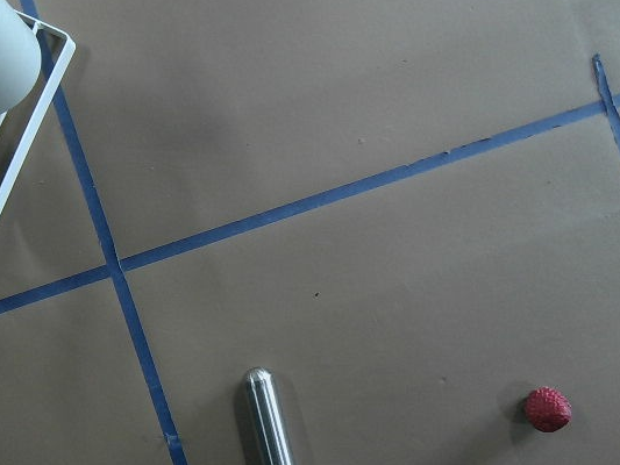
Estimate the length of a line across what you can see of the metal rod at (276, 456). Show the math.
Actual size: about 2.1 cm
Endpoints: (262, 460), (290, 453)
Size in pixels = sqrt((290 - 262)^2 + (460 - 453)^2) = 29 px
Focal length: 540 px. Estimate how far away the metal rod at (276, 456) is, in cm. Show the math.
Depth = focal length * actual size / size in pixels = 540 * 2.1 / 29 = 39.1 cm
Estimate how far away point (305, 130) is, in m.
0.410
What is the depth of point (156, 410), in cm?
39.8
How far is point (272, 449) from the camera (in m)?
0.384
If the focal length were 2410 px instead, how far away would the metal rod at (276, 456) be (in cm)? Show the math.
Depth = focal length * actual size / size in pixels = 2410 * 2.1 / 29 = 174.5 cm
